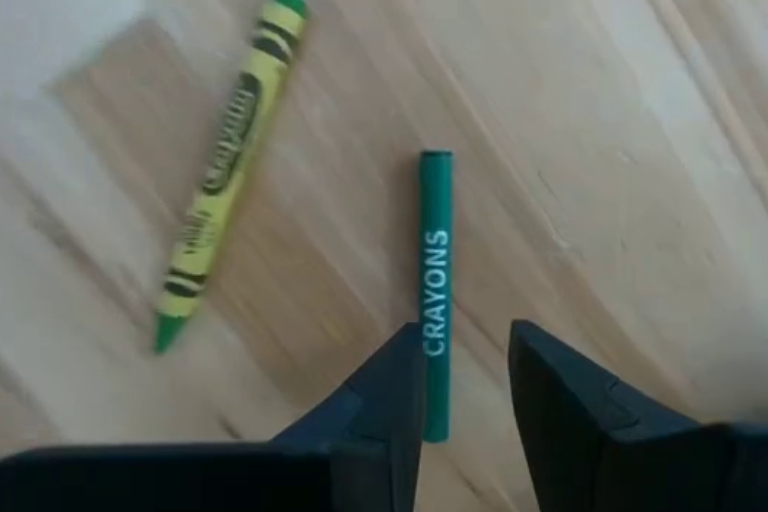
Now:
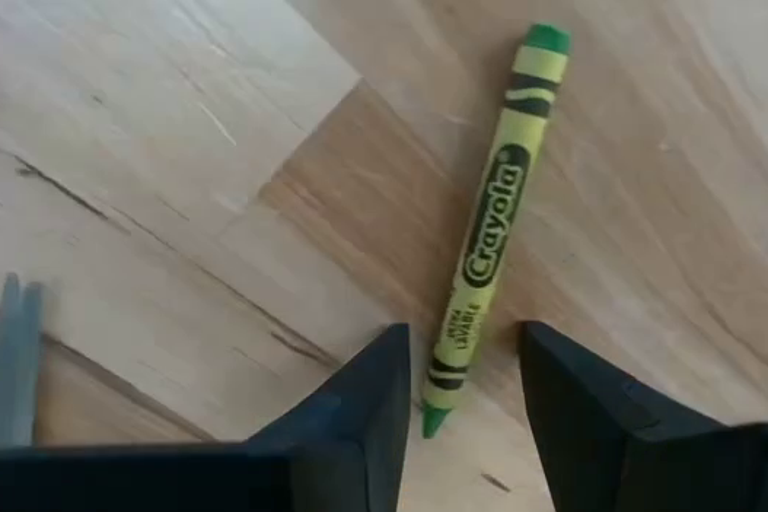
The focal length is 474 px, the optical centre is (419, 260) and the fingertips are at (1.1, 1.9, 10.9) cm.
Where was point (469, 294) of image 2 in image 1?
[202, 201]
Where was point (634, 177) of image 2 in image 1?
[368, 135]
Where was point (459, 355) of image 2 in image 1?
[188, 259]
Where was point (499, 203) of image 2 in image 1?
[229, 119]
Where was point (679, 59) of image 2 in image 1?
[406, 43]
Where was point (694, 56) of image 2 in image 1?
[416, 41]
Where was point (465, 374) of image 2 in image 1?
[200, 282]
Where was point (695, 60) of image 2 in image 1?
[417, 45]
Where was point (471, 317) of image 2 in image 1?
[200, 223]
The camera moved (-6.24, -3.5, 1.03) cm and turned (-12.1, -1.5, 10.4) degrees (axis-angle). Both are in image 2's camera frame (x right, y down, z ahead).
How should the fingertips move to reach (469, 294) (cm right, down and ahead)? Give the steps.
In image 1: (202, 201)
Lens distortion: small
With the camera's turn undone = (202, 201) rotated by (12.1, 1.5, -10.4) degrees = (192, 138)
Shift in x = 192 - 469 = -277 px
Pixels from centre = 192 - 419 = -227 px
Depth = (focal length * move right - pixels from centre * move ahead) / shift = (474 * (-6.24) - (-227) * 1.03) / (-277) = (-2957.76 - (-233.81)) / (-277) = -2723.95 / (-277) = 9.8 cm
Right of the camera = (x - centre x) * depth / focal length = (469 - 419) * 9.8 / 474 = 1.0 cm
Down from the camera = (y - centre y) * depth / focal length = (294 - 260) * 9.8 / 474 = 0.7 cm
Offset = (right, down, depth) - fingertips = (1.0, 0.7, 9.8) - (1.1, 1.9, 10.9) = (-0.1, -1.2, -1.1) cm
Would the fingertips close on that exact spot? maybe
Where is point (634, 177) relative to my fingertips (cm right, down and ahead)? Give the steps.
In image 1: (368, 135)
Lens distortion: small
With the camera's turn undone = (368, 135) rotated by (12.1, 1.5, -10.4) degrees = (344, 33)
Shift in x = 344 - 634 = -290 px
Pixels from centre = 344 - 419 = -75 px
Depth = (focal length * move right - pixels from centre * move ahead) / shift = (474 * (-6.24) - (-75) * 1.03) / (-290) = (-2957.76 - (-77.25)) / (-290) = -2880.51 / (-290) = 9.9 cm
Right of the camera = (x - centre x) * depth / focal length = (634 - 419) * 9.9 / 474 = 4.5 cm
Down from the camera = (y - centre y) * depth / focal length = (177 - 260) * 9.9 / 474 = -1.7 cm
Offset = (right, down, depth) - fingertips = (4.5, -1.7, 9.9) - (1.1, 1.9, 10.9) = (3.4, -3.6, -1.0) cm
Would the fingertips close on that exact spot? no
